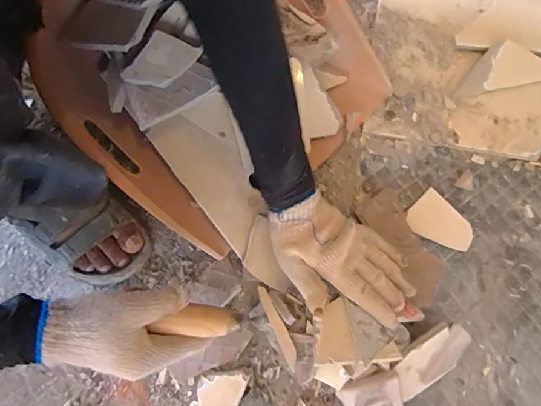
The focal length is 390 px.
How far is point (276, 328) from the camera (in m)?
0.434
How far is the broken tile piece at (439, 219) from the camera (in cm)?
54.0
